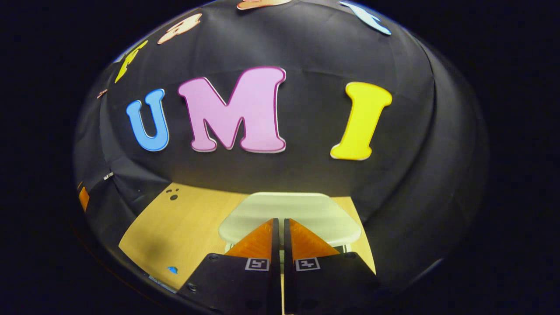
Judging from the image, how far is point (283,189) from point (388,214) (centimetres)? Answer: 57
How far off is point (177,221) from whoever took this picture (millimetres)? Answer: 477
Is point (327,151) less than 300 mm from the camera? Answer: Nope
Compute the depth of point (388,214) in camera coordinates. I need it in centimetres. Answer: 51
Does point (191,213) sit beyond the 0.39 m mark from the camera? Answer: Yep
